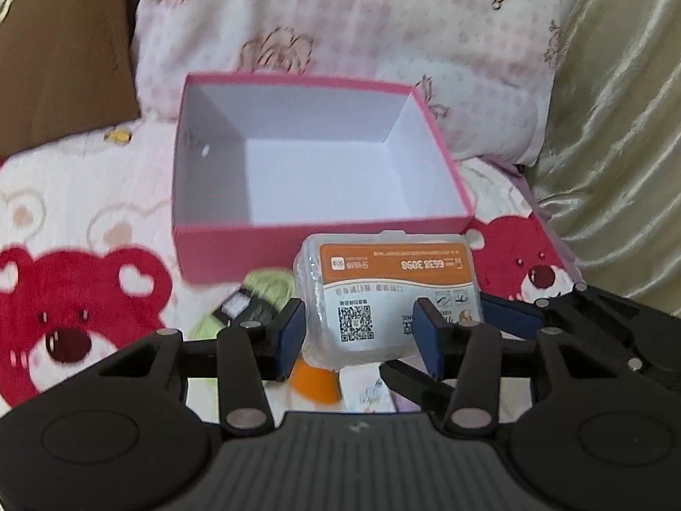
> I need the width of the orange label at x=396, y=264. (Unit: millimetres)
Approximately 14mm.
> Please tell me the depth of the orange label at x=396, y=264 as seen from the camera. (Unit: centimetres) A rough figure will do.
Approximately 14cm.
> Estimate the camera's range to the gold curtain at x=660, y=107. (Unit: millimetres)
Approximately 582mm.
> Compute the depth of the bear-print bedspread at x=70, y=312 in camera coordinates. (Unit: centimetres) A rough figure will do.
Approximately 29cm.
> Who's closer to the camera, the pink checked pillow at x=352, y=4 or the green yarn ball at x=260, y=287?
The green yarn ball.
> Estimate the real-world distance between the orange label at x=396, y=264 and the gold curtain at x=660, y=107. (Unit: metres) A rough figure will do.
Approximately 0.79m.
